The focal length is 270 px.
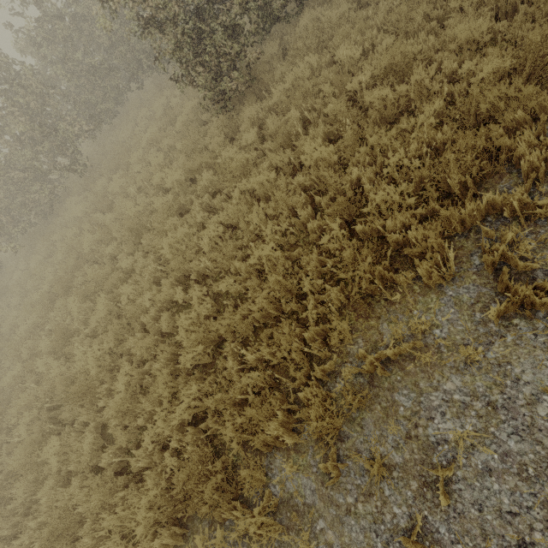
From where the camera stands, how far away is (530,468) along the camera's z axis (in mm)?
2357

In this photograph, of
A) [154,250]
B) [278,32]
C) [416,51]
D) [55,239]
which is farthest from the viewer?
[55,239]

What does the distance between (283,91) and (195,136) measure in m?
2.76

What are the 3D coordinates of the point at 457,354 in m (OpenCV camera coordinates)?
(1.99, 0.87, 2.97)

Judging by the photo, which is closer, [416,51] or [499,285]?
[499,285]

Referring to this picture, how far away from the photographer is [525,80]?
3.93 m

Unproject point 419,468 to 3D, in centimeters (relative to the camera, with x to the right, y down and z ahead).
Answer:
(144, 193, 272)

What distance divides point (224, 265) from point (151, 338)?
211 cm

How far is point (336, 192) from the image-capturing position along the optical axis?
484 centimetres

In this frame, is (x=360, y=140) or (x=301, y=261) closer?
(x=301, y=261)

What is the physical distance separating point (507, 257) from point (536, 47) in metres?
3.07

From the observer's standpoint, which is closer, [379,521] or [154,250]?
[379,521]

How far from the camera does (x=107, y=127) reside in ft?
48.3

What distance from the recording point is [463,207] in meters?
3.75

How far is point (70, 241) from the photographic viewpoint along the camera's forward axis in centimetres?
932

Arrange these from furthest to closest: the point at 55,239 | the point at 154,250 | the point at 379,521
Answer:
the point at 55,239
the point at 154,250
the point at 379,521

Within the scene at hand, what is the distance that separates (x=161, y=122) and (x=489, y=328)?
11922 mm

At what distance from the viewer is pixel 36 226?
13.8 meters

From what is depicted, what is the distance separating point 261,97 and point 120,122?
10012mm

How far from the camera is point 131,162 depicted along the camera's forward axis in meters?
10.1

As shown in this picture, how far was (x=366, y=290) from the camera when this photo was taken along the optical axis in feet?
12.3

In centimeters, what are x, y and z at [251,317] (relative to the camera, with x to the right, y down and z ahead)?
(-37, 70, 441)

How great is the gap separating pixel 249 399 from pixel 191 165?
6128mm
